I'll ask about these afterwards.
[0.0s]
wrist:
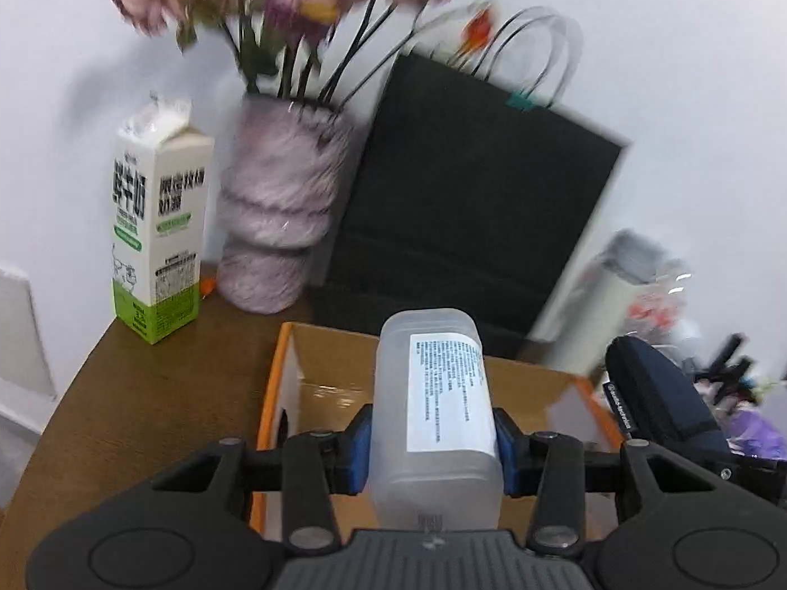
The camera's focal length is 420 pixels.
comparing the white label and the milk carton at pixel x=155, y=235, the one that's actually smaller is the white label.
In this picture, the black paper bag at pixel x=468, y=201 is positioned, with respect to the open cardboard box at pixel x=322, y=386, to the right.
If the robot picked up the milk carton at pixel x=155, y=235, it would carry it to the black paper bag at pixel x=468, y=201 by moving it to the right in the frame.
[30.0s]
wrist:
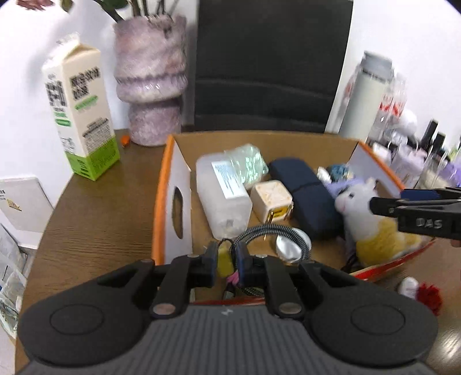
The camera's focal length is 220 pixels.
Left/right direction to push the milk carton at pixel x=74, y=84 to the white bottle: right.
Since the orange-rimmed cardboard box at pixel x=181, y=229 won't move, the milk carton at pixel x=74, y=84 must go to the right in the image to meet it.
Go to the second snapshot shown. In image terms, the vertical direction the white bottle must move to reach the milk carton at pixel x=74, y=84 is up.
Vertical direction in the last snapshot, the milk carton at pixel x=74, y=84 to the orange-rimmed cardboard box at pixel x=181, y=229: down.
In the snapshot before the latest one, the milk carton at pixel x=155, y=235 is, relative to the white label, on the left.
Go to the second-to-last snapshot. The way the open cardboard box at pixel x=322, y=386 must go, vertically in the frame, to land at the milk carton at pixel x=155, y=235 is up.
